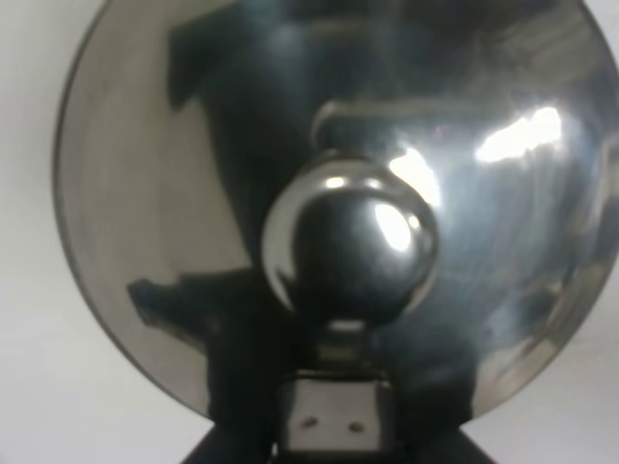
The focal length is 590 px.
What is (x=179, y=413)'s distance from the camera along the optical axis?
0.363 m

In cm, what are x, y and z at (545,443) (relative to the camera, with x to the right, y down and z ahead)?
(12.1, 10.9, 30.4)

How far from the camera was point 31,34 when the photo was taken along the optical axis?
270mm

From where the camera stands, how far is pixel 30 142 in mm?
298

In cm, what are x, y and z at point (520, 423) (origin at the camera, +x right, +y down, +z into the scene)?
(10.8, 9.9, 30.3)

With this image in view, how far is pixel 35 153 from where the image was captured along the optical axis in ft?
0.986

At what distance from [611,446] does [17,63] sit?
0.342m

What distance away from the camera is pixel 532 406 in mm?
296

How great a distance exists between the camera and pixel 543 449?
30.6cm

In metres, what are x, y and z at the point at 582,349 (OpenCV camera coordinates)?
(0.126, 0.055, 0.272)

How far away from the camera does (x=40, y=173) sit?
306mm

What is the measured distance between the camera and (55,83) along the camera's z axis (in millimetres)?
277

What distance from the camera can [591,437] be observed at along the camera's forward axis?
0.294 metres
